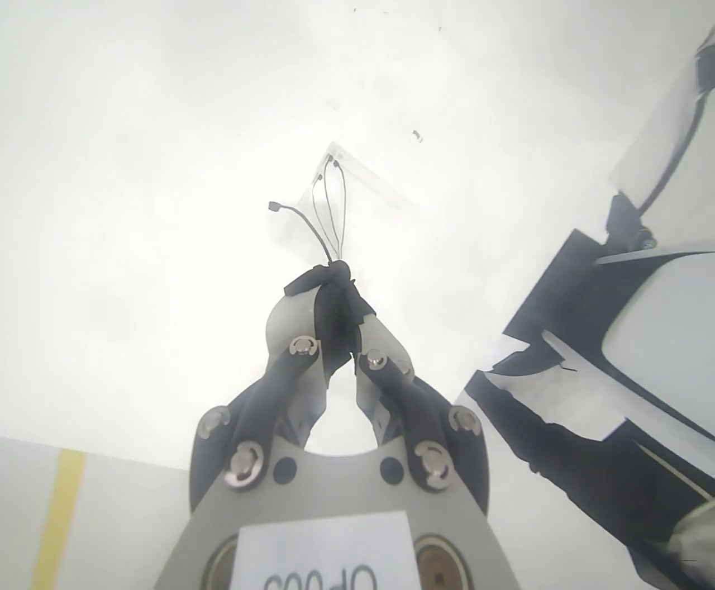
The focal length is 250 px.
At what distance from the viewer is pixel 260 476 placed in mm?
56

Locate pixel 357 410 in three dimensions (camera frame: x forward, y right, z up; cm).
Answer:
(33.0, 1.8, -15.6)

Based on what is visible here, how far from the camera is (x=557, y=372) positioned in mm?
1256

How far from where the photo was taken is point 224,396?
302mm

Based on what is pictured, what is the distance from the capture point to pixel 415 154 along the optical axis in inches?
9.34

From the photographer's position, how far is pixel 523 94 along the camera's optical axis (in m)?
0.229

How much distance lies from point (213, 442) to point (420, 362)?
28.7 cm

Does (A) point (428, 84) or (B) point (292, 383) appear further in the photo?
(A) point (428, 84)

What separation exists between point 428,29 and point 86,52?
0.889 feet

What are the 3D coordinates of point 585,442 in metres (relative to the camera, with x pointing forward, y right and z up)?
(0.709, 0.687, -0.426)

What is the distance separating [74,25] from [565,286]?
32.74 inches

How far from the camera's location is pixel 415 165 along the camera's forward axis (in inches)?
9.46

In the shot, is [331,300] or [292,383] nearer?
[292,383]

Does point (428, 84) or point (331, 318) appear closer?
point (331, 318)

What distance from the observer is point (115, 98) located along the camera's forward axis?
0.202m

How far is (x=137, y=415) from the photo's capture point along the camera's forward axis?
0.298m

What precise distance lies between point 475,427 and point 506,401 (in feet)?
3.474
